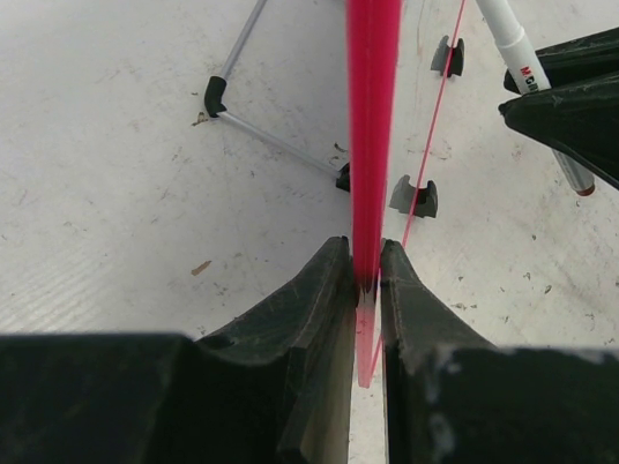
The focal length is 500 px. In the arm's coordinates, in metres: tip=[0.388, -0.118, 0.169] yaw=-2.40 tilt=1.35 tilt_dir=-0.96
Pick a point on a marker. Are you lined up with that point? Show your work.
Marker: pixel (513, 43)
Where the gripper would land if lowered straight down: (226, 324)
Offset right in the image ≈ 0.030 m
Offset up in the image ≈ 0.064 m
Image right, in the arm's axes = (cos(yaw), sin(yaw)) = (cos(-2.40), sin(-2.40)) = (-0.737, -0.675)
Image up, in the arm's axes = (-sin(yaw), cos(yaw)) = (0.675, -0.737)
Move = offset right × image right + offset up × image up = 0.030 × (-0.737, -0.675) + 0.064 × (0.675, -0.737) = (0.021, -0.067) m
Goal = tip + move = (0.388, -0.118) + (0.021, -0.067) = (0.409, -0.185) m
Length of the move = √(0.021² + (-0.067)²) = 0.070 m
Lined up (within 0.02 m)? 0.070 ≥ 0.02, so no
